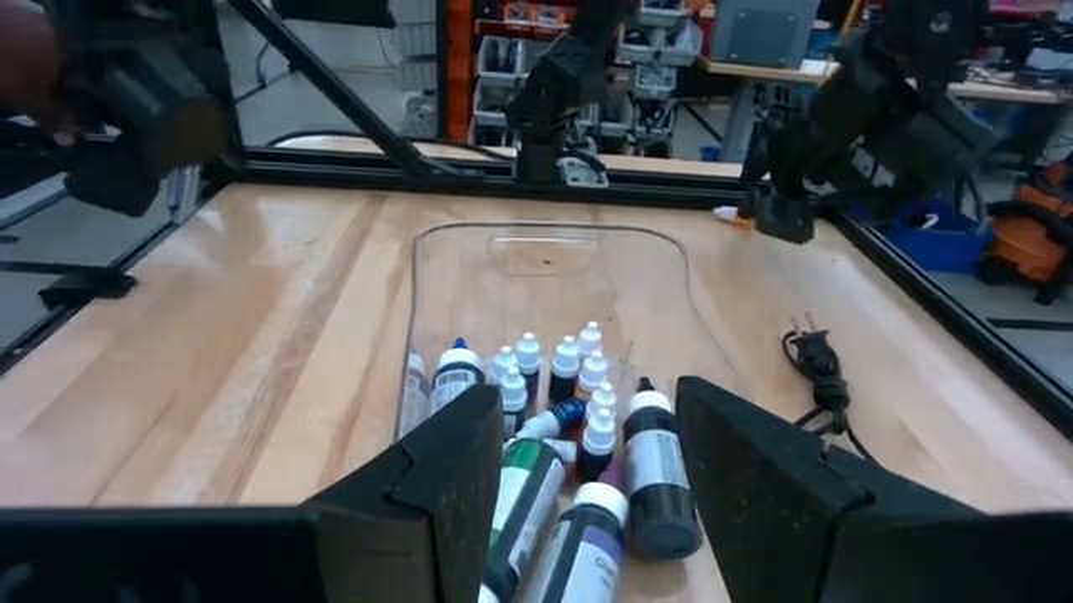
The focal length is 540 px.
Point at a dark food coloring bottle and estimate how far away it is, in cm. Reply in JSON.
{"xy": [664, 528], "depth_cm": 24.8}
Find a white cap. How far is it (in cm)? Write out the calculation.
Pixel: (597, 493)
Endpoints: (579, 490), (627, 510)
Size in pixels = sqrt((627 - 579)**2 + (510 - 490)**2) = 52 px
Physical size ~ 2.4 cm
Distance from the camera = focal length * physical size / size in pixels = 540 * 2.4 / 52 = 24.9 cm
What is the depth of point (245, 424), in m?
0.32
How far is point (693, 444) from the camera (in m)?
0.10
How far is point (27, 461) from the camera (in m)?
0.29
